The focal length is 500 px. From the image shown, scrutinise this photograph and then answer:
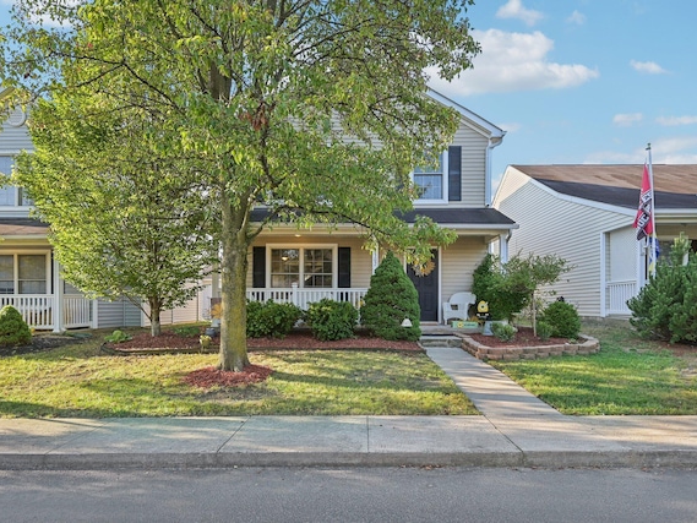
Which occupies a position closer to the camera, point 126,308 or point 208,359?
point 208,359

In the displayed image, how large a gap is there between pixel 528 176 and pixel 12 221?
1787 centimetres

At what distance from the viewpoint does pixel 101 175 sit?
10.3 meters

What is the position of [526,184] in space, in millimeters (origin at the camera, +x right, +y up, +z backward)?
(7181, 3117, -20118)

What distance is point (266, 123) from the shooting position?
6046 mm

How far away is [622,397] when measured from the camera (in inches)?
262

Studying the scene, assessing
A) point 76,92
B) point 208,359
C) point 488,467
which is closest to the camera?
point 488,467

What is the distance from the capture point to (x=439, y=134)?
9.34 metres

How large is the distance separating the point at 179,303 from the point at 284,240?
3.48 m

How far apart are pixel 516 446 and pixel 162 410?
4.24m

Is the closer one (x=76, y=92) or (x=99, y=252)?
(x=76, y=92)

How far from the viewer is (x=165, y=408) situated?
6388 mm

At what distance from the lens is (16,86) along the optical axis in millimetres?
7291

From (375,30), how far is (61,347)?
9.45 metres

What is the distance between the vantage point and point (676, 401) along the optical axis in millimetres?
6489

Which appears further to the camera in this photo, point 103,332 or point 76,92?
point 103,332

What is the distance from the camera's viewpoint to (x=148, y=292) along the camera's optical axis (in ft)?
37.2

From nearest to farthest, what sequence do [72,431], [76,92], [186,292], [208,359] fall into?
[72,431], [76,92], [208,359], [186,292]

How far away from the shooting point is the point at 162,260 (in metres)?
11.2

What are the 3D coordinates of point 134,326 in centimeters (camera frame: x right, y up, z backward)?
(-679, -206, -1575)

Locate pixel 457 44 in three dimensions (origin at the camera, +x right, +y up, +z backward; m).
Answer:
(1.74, 3.45, -7.93)

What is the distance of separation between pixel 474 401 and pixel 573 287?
38.5ft

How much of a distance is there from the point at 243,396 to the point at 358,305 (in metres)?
6.13
